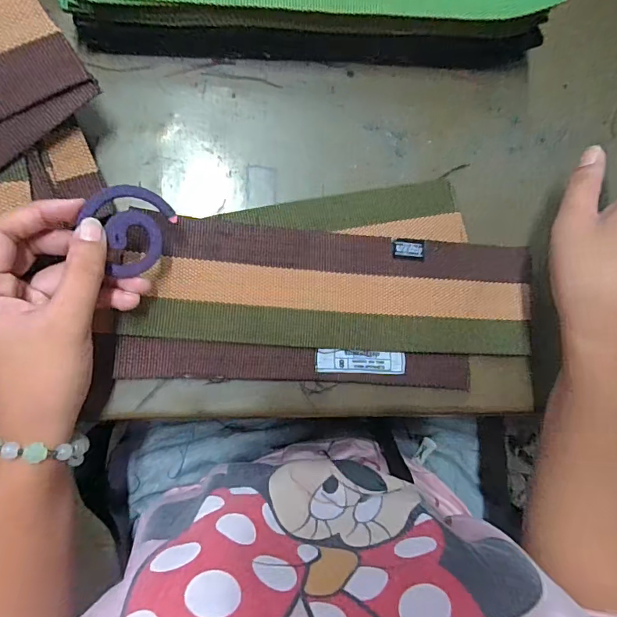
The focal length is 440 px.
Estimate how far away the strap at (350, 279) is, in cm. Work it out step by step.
Opposite edges: (149, 276), (527, 302)
True span ≈ 25.7 cm
Span in pixels = √((527 − 149)² + (302 − 276)²) = 379 px
Depth = focal length × true span ÷ span in pixels = 440 × 25.7 ÷ 379 = 29.8 cm
